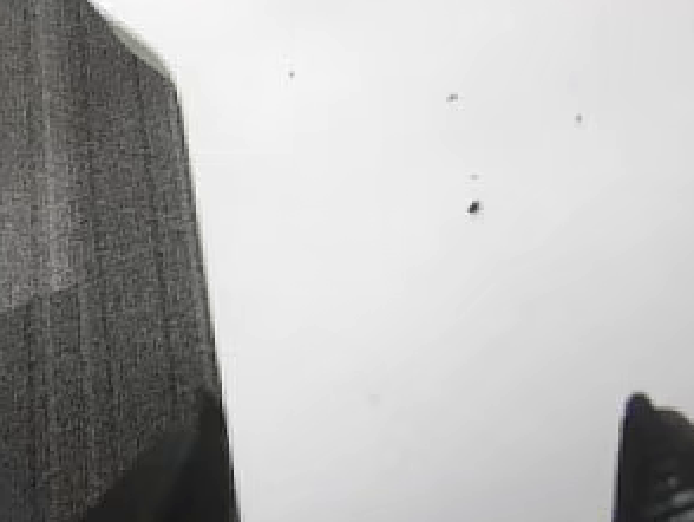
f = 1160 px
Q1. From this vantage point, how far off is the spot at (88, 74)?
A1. ~1.51 m

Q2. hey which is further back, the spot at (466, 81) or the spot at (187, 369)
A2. The spot at (187, 369)

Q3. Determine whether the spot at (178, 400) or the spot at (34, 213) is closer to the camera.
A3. The spot at (178, 400)

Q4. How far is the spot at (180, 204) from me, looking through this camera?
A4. ~1.35 m

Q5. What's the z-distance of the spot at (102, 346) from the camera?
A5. ~1.29 m

